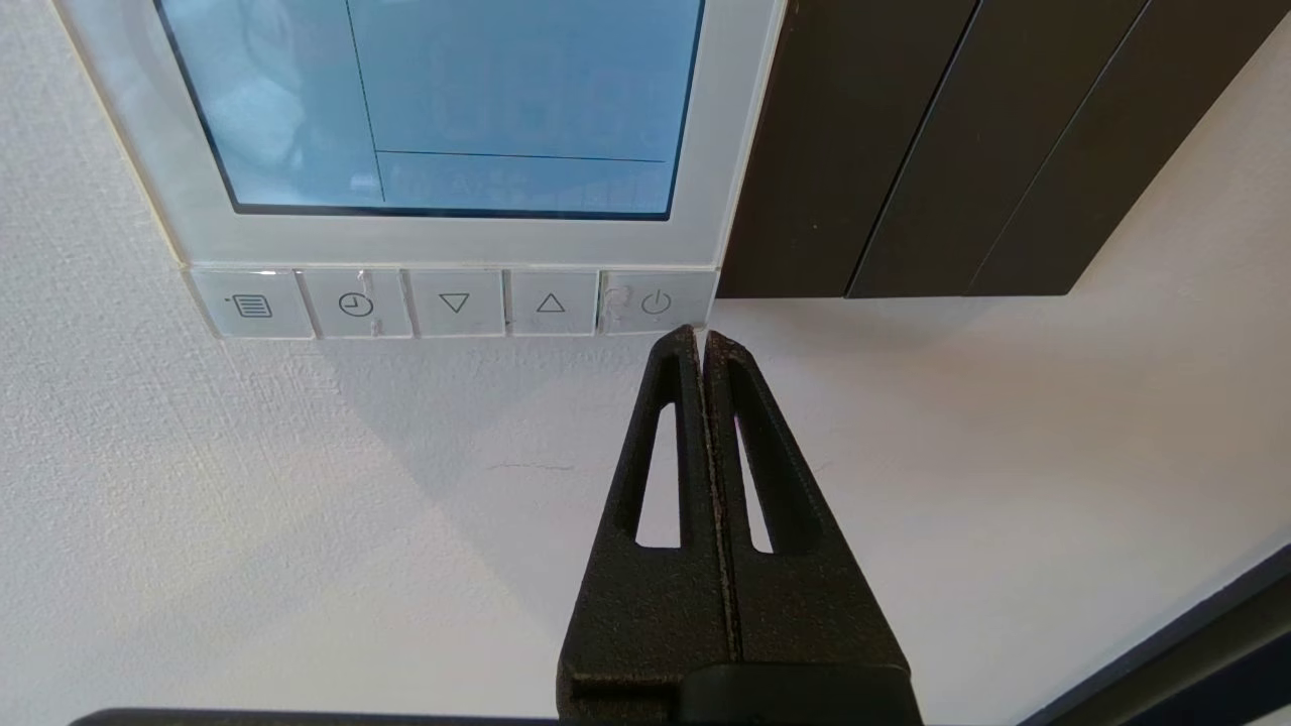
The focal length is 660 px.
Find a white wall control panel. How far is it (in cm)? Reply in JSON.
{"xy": [443, 248], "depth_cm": 10.4}
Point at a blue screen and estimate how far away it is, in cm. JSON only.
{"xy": [455, 102], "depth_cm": 8.7}
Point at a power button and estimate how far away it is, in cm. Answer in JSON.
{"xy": [655, 301], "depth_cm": 11.5}
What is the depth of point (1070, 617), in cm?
32.8
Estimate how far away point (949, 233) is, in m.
0.13
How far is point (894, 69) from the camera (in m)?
0.10
